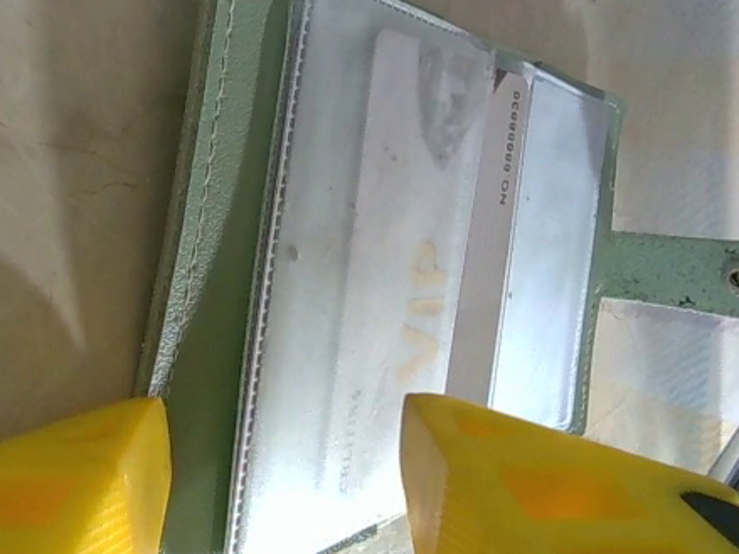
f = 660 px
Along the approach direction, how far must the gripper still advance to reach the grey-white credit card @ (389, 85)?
roughly 4.1 centimeters

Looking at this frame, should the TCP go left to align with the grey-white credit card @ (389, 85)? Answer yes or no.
no

